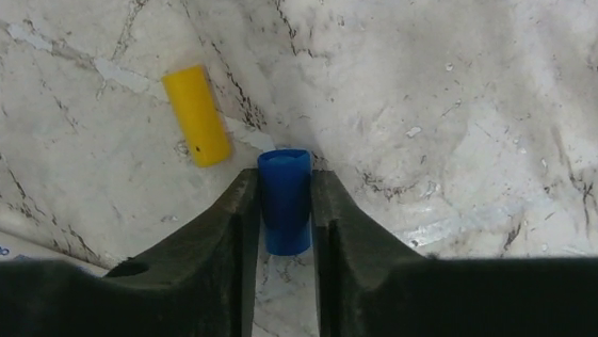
Looking at the gripper camera image, is the yellow cap at pixel (184, 83) narrower than 2.2 centimetres? Format: JSON
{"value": true}

If the robot picked up the blue cap at pixel (285, 165), would it need to carry it left or right to reach the yellow cap at pixel (184, 83)? Format: JSON
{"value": "left"}

To put the yellow cap at pixel (184, 83) at the blue cap at pixel (285, 165), which way in the frame must it move? Answer with up or down. Format: JSON
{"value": "down"}

